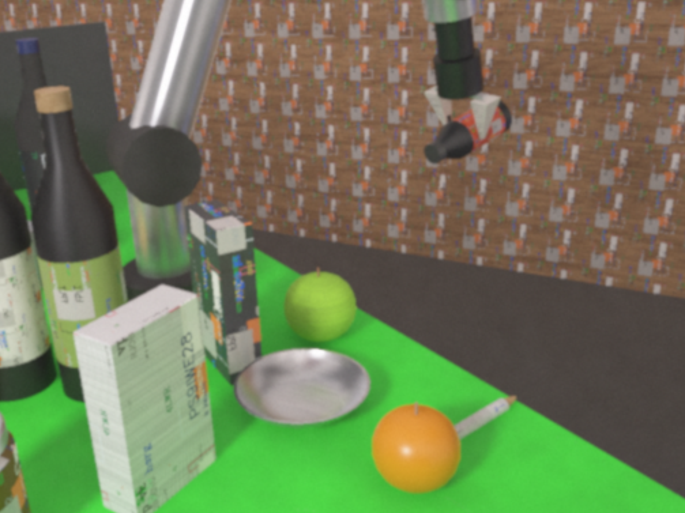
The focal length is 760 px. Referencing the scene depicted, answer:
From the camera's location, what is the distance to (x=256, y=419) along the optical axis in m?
0.708

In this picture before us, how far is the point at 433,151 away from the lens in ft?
3.448

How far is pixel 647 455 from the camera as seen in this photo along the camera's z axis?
2.133 m

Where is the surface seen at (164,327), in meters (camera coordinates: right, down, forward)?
(-0.134, 0.053, 0.564)

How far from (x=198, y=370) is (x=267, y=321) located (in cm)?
27.9

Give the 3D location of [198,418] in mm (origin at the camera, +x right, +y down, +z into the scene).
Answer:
(-119, 133, 621)

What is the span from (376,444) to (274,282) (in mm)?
417

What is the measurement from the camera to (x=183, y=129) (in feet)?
2.850

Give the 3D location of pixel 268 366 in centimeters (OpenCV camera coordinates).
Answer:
(-7.5, 11.1, 76.2)

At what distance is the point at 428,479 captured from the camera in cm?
58.5

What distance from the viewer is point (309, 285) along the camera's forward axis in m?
0.811

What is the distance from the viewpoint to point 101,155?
1.462 meters

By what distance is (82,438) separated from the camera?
684 mm

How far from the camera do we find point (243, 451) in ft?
2.183
